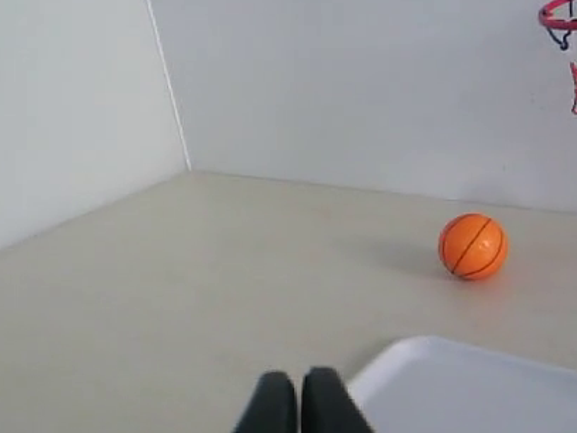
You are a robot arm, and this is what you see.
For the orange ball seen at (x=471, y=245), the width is 5.8 centimetres.
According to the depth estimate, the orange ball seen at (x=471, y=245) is 59.4 centimetres from the camera.
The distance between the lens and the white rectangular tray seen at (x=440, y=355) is 53.2 centimetres.
